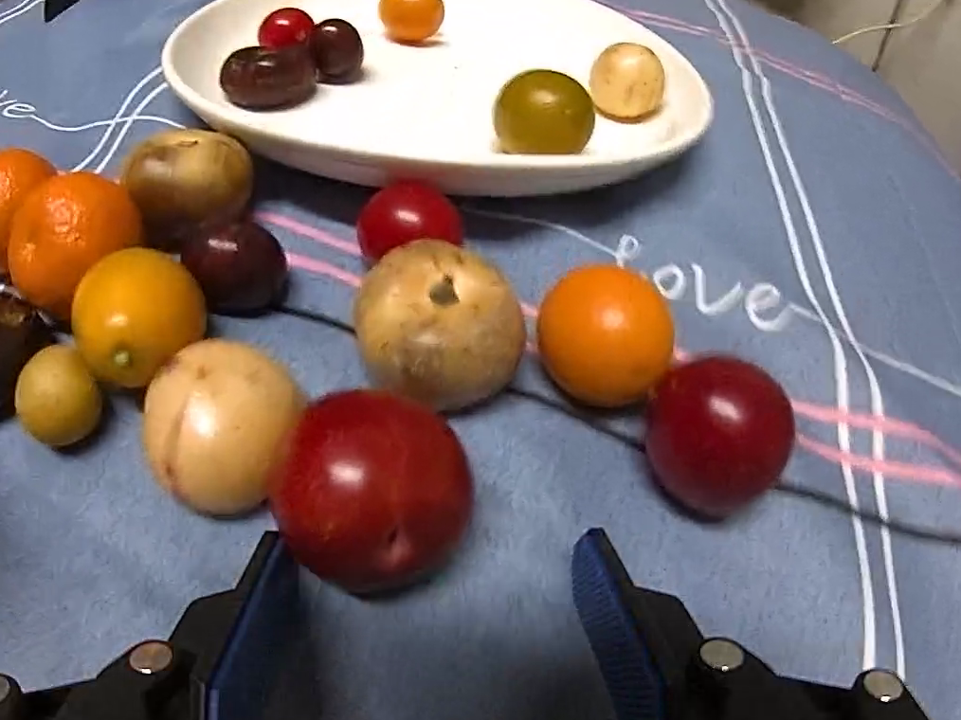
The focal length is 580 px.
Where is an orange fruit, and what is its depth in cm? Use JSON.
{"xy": [606, 334], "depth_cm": 13.9}
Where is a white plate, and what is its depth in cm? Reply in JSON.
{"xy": [416, 112], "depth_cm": 23.2}
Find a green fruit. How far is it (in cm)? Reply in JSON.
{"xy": [542, 112], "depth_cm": 18.5}
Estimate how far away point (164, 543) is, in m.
0.126
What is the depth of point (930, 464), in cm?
14.1
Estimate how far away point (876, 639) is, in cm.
11.5
